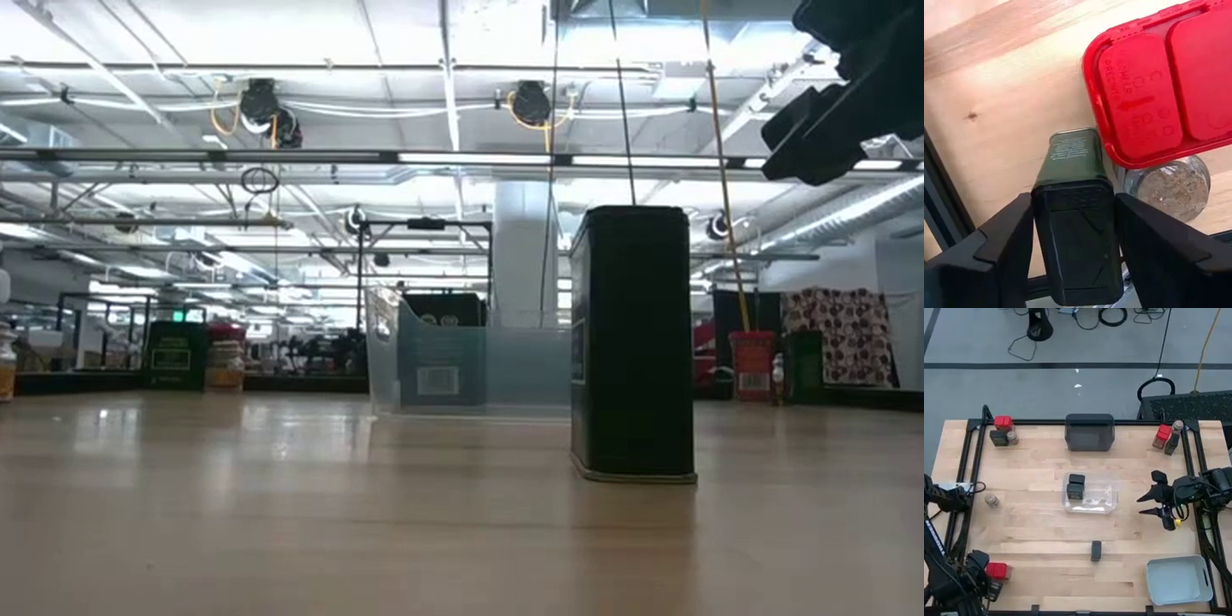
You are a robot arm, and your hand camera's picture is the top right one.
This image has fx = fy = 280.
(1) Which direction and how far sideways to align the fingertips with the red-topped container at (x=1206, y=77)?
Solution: 4.0 centimeters right.
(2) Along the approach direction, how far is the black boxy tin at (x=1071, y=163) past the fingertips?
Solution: Roughly 1.5 centimeters.
